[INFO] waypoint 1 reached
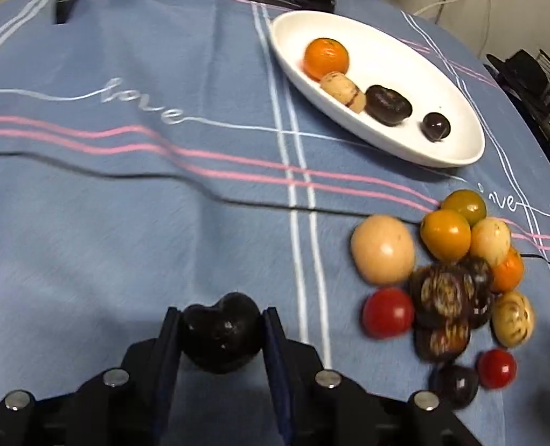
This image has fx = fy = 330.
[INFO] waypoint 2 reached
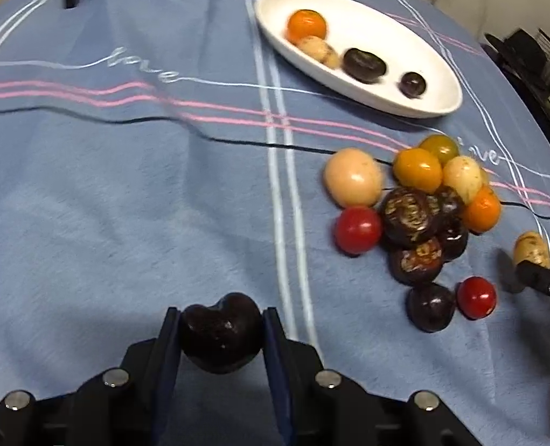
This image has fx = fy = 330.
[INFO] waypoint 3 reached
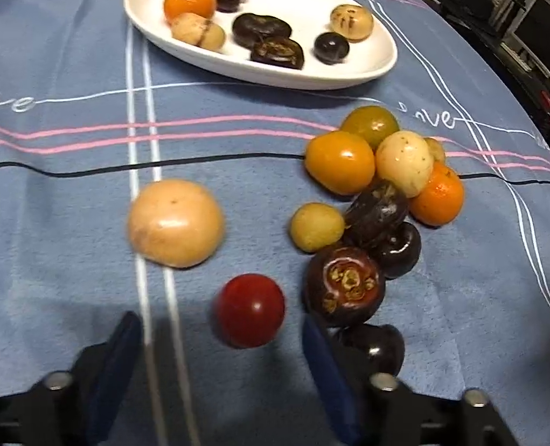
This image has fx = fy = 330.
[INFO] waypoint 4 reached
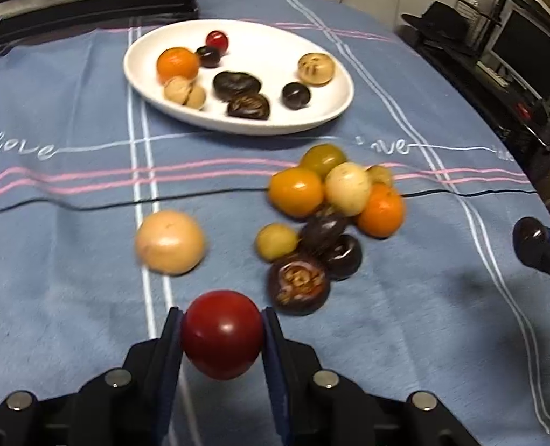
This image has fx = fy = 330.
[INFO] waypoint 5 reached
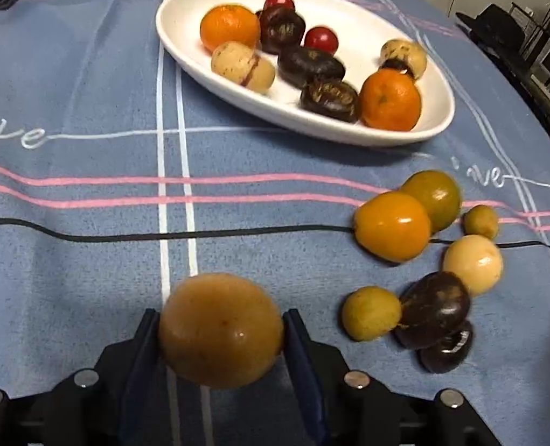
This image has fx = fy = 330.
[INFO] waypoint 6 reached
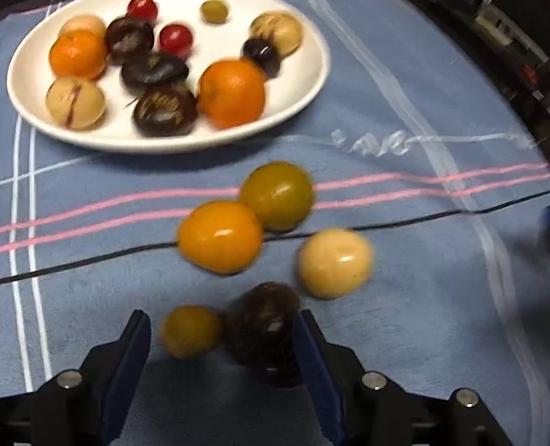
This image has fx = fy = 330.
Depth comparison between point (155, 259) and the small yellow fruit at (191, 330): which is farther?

Point (155, 259).

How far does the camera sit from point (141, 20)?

8.3 inches or so.

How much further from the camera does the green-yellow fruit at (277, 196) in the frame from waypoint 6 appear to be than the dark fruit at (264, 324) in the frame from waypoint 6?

The green-yellow fruit at (277, 196) in the frame from waypoint 6 is farther by 1.6 inches.

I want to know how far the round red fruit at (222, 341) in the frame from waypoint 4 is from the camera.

I'd say 4.0 inches.

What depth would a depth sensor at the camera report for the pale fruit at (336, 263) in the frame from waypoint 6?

Its depth is about 6.3 inches.

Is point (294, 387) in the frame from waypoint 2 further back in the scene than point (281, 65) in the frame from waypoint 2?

No.

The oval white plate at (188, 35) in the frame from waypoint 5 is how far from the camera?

Estimated at 8.9 inches.

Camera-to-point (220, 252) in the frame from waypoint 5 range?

6.2 inches.

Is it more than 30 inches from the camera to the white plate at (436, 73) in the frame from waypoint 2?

No.

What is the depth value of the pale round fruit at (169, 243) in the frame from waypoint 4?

I'd say 7.7 inches.

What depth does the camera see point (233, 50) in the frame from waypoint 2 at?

11.6 inches, roughly.

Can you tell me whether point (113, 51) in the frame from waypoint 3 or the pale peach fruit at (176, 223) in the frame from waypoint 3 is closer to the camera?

The pale peach fruit at (176, 223) in the frame from waypoint 3, it seems.

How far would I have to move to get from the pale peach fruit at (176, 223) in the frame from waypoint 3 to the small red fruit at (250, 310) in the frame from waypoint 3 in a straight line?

The distance is about 1.9 inches.

